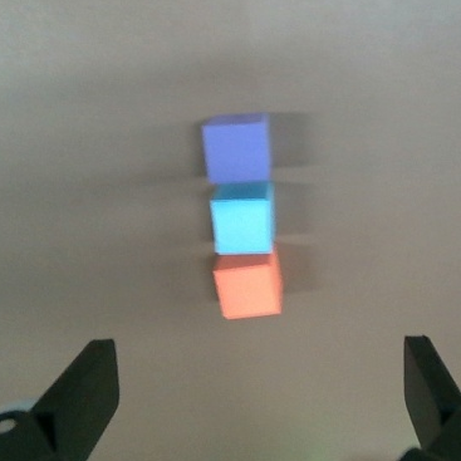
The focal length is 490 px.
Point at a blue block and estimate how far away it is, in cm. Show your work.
Pixel: (244, 227)
Edge pixels: (213, 219), (274, 217)
Apparent size = √((274 − 213)² + (219 − 217)²) = 61 px
Actual size ≈ 6.5 cm
Distance from the camera = focal length × actual size ÷ apparent size = 490 × 6.5 ÷ 61 = 52.2 cm
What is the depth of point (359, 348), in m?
0.632
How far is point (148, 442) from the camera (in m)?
0.690
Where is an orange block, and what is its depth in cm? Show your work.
Pixel: (246, 278)
Edge pixels: (245, 255), (253, 315)
Apparent size = √((253 − 245)² + (315 − 255)²) = 61 px
Actual size ≈ 6.7 cm
Distance from the camera = focal length × actual size ÷ apparent size = 490 × 6.7 ÷ 61 = 53.8 cm
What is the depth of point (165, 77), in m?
0.530
